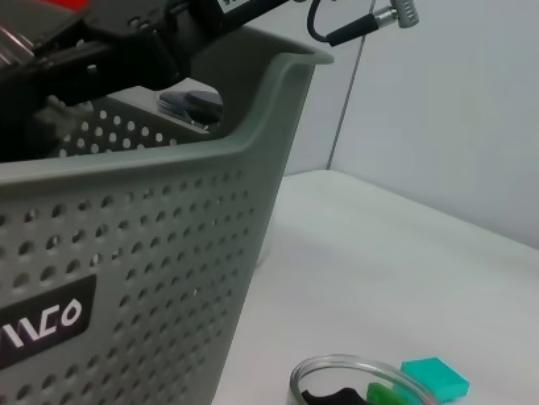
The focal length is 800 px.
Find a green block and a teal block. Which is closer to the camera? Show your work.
Green block: at (382, 397), depth ≈ 43.7 cm
Teal block: at (432, 372), depth ≈ 50.5 cm
Depths: 43.7 < 50.5
Answer: green block
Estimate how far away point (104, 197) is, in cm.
25.8
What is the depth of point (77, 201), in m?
0.248
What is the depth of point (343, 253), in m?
0.707
